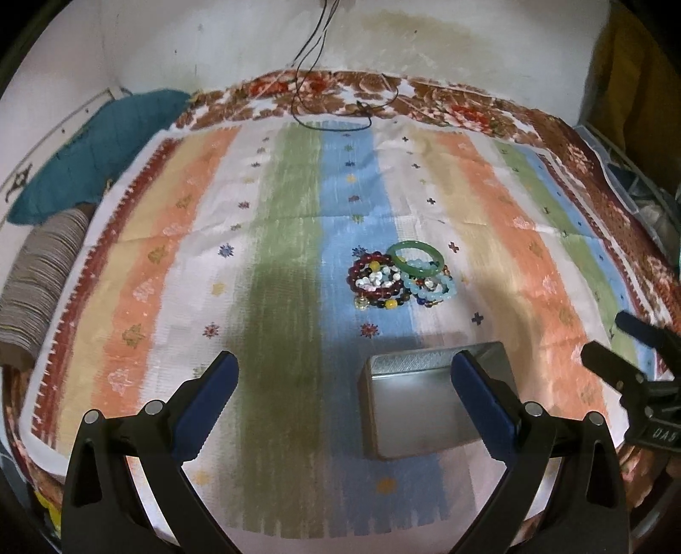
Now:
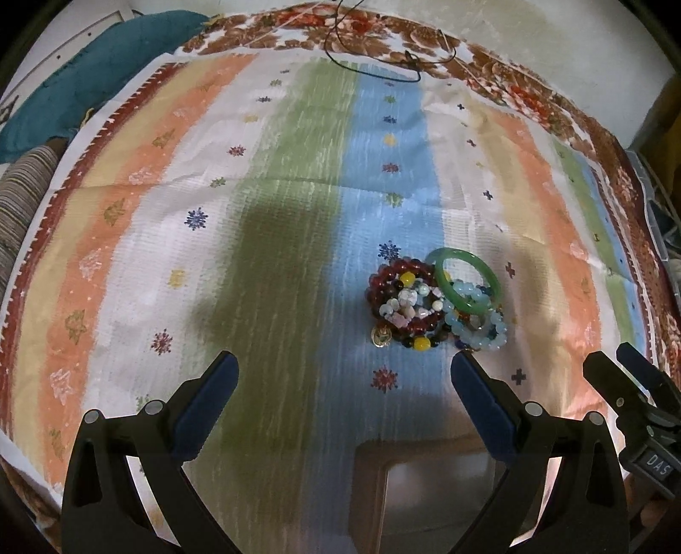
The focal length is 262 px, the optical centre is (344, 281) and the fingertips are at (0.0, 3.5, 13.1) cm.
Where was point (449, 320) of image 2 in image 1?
[407, 285]
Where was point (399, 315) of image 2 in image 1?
[369, 285]
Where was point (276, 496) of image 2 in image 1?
[302, 424]
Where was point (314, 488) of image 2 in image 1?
[331, 414]
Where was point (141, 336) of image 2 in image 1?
[194, 330]
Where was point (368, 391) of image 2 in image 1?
[359, 339]
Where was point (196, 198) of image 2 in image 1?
[223, 238]
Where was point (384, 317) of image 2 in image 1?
[359, 286]
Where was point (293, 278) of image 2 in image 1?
[297, 277]
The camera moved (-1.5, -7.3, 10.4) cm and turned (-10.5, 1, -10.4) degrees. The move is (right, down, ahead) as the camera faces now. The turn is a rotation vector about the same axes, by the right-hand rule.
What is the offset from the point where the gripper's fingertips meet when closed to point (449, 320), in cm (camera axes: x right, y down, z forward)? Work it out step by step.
Same point in image 1: (407, 285)
Lens distortion: small
Without the rotation = (407, 285) rotated by (10.5, -1, 10.4) degrees = (405, 248)
Shift in y = 248 − 320 = -72 px
Pixels from centre = 248 − 281 = -33 px
Depth = (focal length × move down − pixels from centre × move ahead) / shift = (262 × (-7.3) − (-33) × 10.4) / (-72) = (-1912.6 − (-343.2)) / (-72) = -1569.4 / (-72) = 21.8 cm
Right of the camera ≈ 9.3 cm
Down from the camera ≈ 3.5 cm
From the fingertips = (right, down, depth) − fingertips = (9.3, 3.5, 21.8) − (0.0, 3.5, 13.1) = (9.3, 0.0, 8.7) cm
Would the fingertips close on that exact spot? no
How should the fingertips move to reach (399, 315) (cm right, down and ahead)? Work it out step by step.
Same point in image 1: (369, 285)
Lens distortion: small
Without the rotation = (369, 285) rotated by (10.5, -1, 10.4) degrees = (368, 241)
Shift in y = 241 − 315 = -74 px
Pixels from centre = 241 − 281 = -40 px
Depth = (focal length × move down − pixels from centre × move ahead) / shift = (262 × (-7.3) − (-40) × 10.4) / (-74) = (-1912.6 − (-416)) / (-74) = -1496.6 / (-74) = 20.2 cm
Right of the camera = (x − centre x) × depth / focal length = (399 − 344) × 20.2 / 262 = 4.2 cm
Down from the camera = (y − centre y) × depth / focal length = (315 − 281) × 20.2 / 262 = 2.6 cm
From the fingertips = (right, down, depth) − fingertips = (4.2, 2.6, 20.2) − (0.0, 3.5, 13.1) = (4.2, -0.9, 7.1) cm
Would the fingertips close on that exact spot? no
